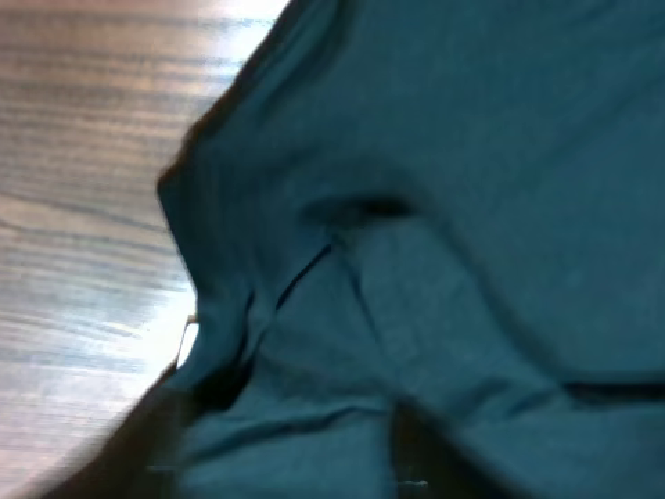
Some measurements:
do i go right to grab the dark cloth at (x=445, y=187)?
yes
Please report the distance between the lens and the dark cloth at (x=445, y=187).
198 millimetres
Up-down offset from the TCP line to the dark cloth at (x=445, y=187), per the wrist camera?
up by 10 millimetres
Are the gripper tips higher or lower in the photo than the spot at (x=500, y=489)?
higher
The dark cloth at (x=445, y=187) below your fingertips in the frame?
no
